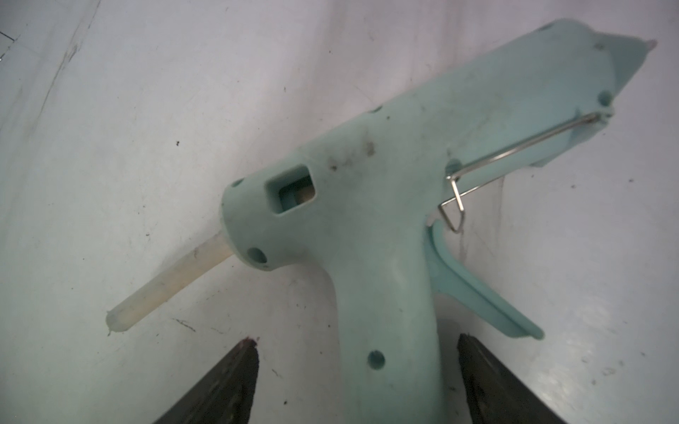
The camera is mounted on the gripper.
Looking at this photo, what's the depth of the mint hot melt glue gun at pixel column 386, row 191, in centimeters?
7.7cm.
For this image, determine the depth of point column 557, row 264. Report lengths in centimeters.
8.8cm.
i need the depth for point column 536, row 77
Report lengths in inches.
3.1in.
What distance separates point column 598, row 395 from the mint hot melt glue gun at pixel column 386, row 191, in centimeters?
9.5cm.
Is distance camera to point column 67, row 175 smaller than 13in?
Yes.
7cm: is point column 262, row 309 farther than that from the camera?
Yes.
